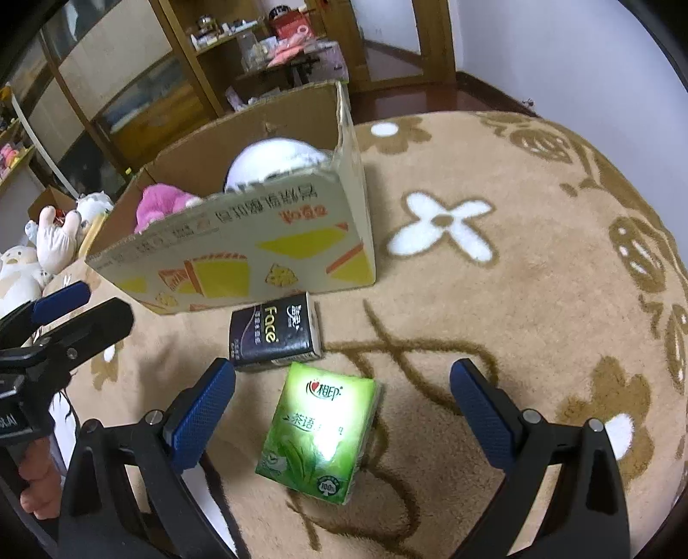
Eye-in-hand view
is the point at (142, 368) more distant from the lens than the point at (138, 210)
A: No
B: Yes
B: Yes
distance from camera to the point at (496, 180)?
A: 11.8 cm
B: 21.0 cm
B: 21.0 cm
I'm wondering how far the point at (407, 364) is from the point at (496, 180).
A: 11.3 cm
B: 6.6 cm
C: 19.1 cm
C: 19.1 cm
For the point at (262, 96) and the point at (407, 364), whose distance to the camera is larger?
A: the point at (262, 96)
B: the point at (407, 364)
A: the point at (262, 96)
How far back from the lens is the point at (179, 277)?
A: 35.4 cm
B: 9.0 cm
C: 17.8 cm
C: 17.8 cm
